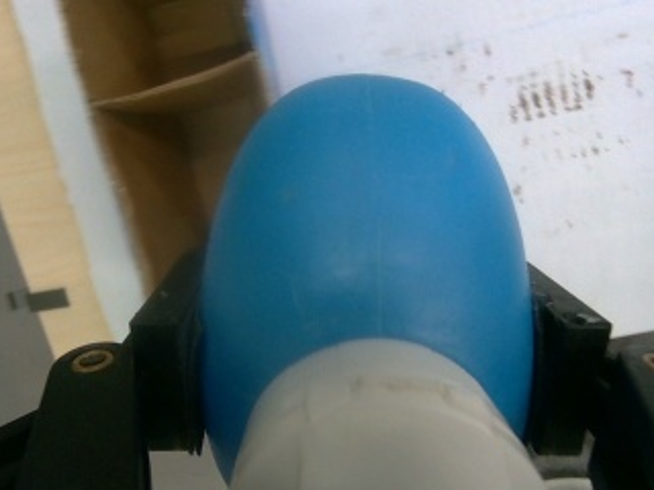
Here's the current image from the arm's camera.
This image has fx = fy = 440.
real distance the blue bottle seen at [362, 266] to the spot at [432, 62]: 36.8 centimeters
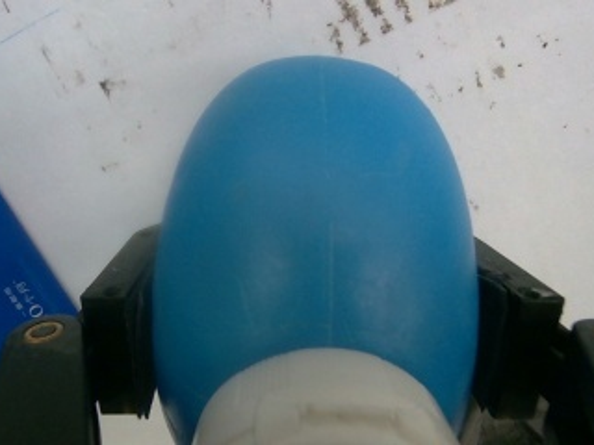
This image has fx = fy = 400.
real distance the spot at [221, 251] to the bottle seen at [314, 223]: 1.7 centimeters
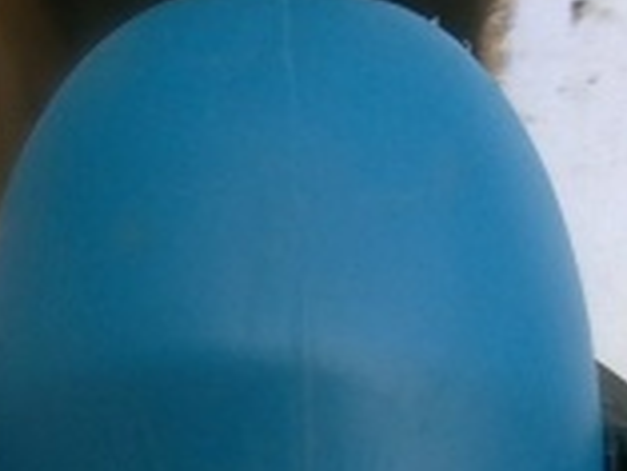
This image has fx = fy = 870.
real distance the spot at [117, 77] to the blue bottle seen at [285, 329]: 3.1 centimeters
